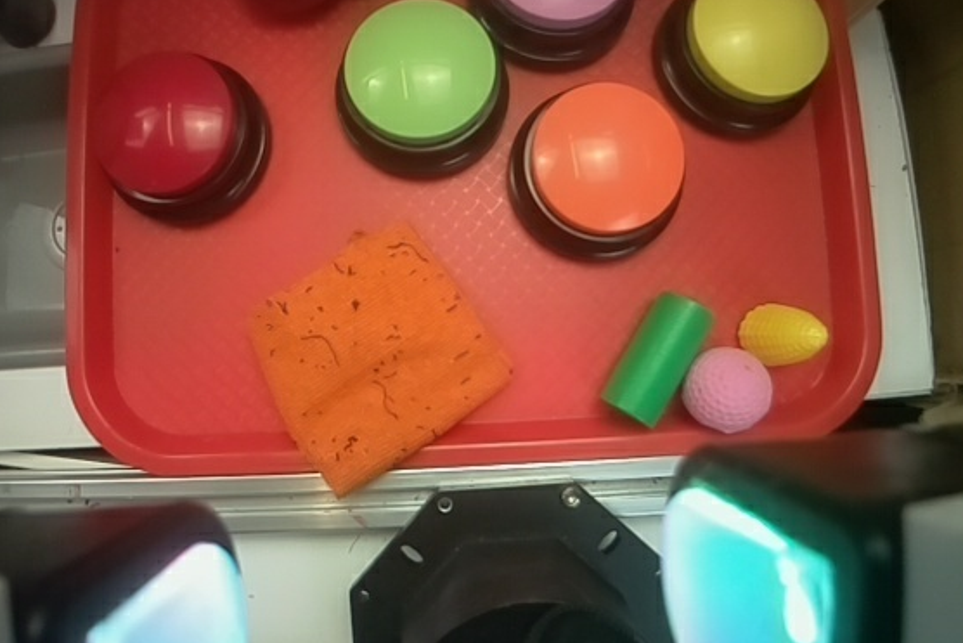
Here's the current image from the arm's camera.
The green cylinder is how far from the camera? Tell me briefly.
Somewhere near 0.267 m.
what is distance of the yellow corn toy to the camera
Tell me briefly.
Roughly 0.266 m.
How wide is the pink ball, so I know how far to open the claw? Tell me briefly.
Looks like 0.040 m.
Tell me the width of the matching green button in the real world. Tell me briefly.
I'd put it at 0.075 m.
